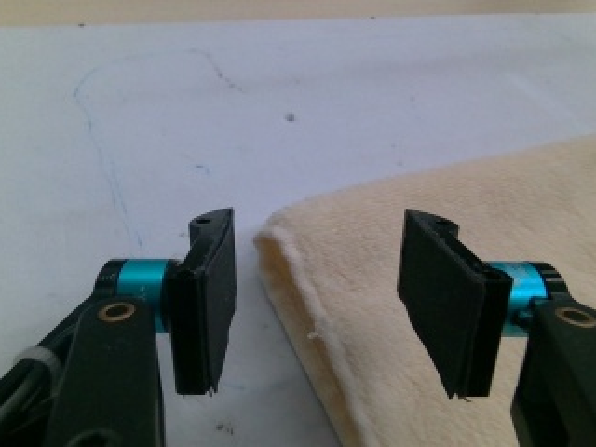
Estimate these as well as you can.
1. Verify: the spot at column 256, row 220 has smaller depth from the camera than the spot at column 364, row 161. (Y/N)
Y
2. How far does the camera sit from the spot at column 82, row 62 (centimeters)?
19.2 centimetres
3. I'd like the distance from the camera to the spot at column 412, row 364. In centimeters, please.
11.1 centimetres
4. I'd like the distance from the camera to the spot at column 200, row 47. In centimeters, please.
22.4 centimetres
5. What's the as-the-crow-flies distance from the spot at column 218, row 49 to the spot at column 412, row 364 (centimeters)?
19.5 centimetres
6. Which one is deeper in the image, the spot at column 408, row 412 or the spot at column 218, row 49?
the spot at column 218, row 49
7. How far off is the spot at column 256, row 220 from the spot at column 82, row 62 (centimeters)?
12.3 centimetres
